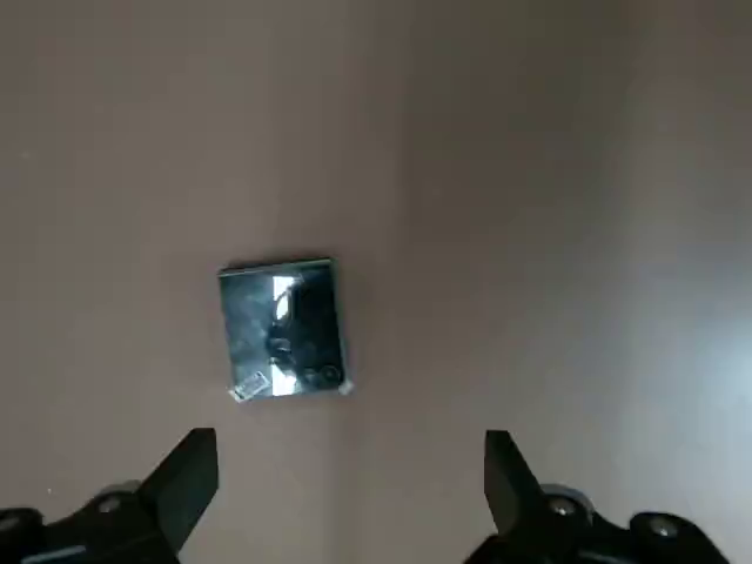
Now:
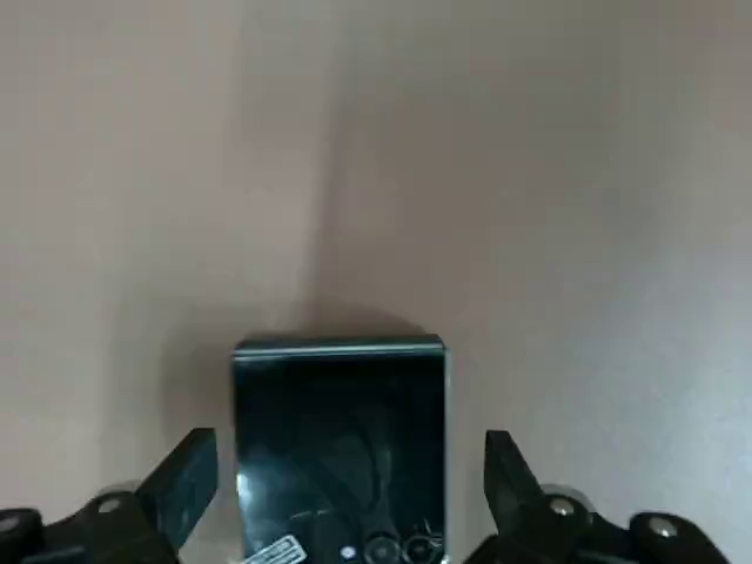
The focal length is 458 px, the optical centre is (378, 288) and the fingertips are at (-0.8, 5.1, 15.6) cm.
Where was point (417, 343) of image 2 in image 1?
[317, 259]
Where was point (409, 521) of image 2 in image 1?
[322, 358]
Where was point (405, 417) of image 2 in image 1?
[315, 301]
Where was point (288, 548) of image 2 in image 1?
[258, 378]
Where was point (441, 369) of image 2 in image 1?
[329, 272]
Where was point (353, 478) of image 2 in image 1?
[290, 338]
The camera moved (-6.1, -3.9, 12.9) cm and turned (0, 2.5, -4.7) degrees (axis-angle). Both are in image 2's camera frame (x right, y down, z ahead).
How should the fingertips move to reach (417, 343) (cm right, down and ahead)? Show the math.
Match in image 1: (317, 259)
Lens distortion: small
With the camera's turn undone = (317, 259) rotated by (0, -2.5, 4.7) degrees = (299, 253)
Parallax in x = 299 − 417 = -118 px
Pixels from centre = 299 − 378 = -79 px
Depth = (focal length × move right − pixels from centre × move ahead) / parallax = (458 × (-6.1) − (-79) × 12.9) / (-118) = (-2793.8 − (-1019.1)) / (-118) = -1774.7 / (-118) = 15.0 cm
Right of the camera = (x − centre x) × depth / focal length = (417 − 378) × 15.0 / 458 = 1.3 cm
Down from the camera = (y − centre y) × depth / focal length = (343 − 288) × 15.0 / 458 = 1.8 cm
Offset = (right, down, depth) − fingertips = (1.3, 1.8, 15.0) − (-0.8, 5.1, 15.6) = (2.1, -3.3, -0.6) cm
If I closed now, would that point be between the fingertips? no
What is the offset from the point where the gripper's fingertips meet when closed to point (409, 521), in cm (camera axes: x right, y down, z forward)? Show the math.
Match in image 1: (322, 358)
Lens distortion: small
With the camera's turn undone = (322, 358) rotated by (0, -2.5, 4.7) degrees = (296, 353)
Parallax in y = 353 − 521 = -168 px
Pixels from centre = 353 − 288 = 65 px
Depth = (focal length × move down − pixels from centre × move ahead) / parallax = (458 × (-3.9) − 65 × 12.9) / (-168) = (-1786.2 − 838.5) / (-168) = -2624.7 / (-168) = 15.6 cm
Right of the camera = (x − centre x) × depth / focal length = (409 − 378) × 15.6 / 458 = 1.1 cm
Down from the camera = (y − centre y) × depth / focal length = (521 − 288) × 15.6 / 458 = 7.9 cm
Offset = (right, down, depth) − fingertips = (1.1, 7.9, 15.6) − (-0.8, 5.1, 15.6) = (1.9, 2.8, 0.0) cm
If I closed now, would that point be between the fingertips? no
